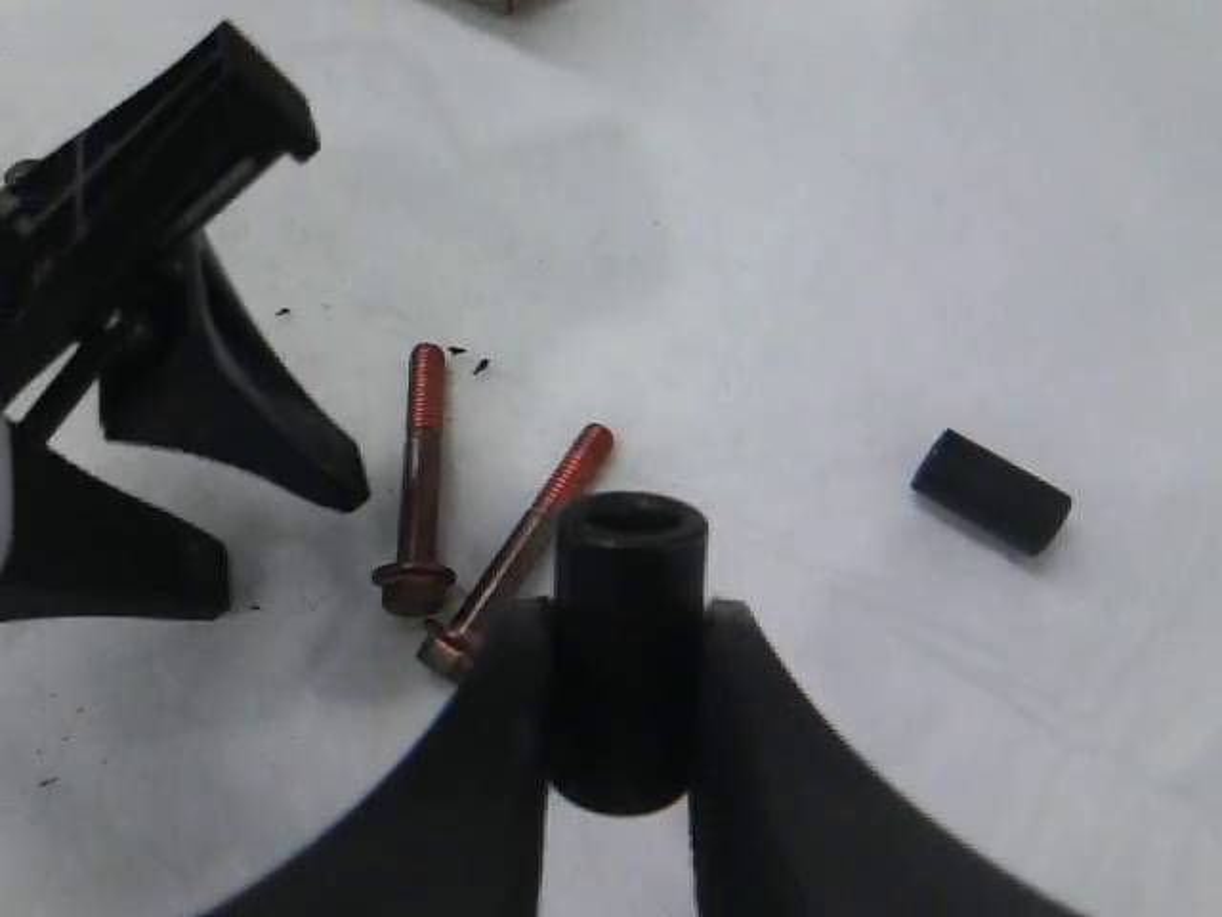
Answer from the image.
depth check: moving the black sleeve at 627,648 to the loose sleeve at 990,491, does it go closer to the camera or farther from it?
Farther.
The black sleeve at 627,648 is the destination. Which way should the loose sleeve at 990,491 be pushed: left or right?
Left.
Considering only width, is the loose sleeve at 990,491 narrow enough to pass between fingers opened to 3 cm?
Yep.
